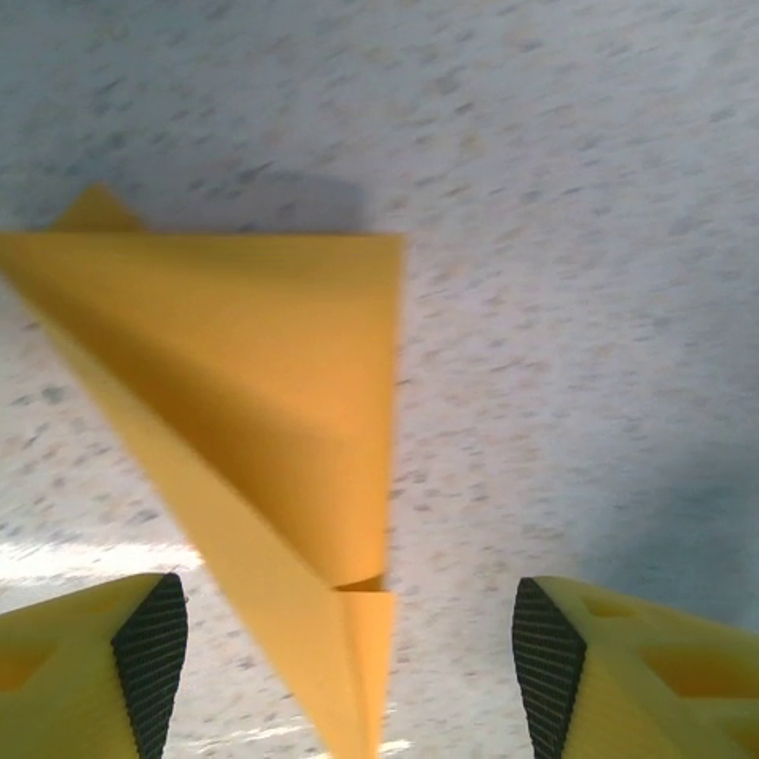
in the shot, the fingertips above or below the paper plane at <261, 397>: Below.
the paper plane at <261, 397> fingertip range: 0.07 metres.
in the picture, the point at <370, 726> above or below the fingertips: Below.
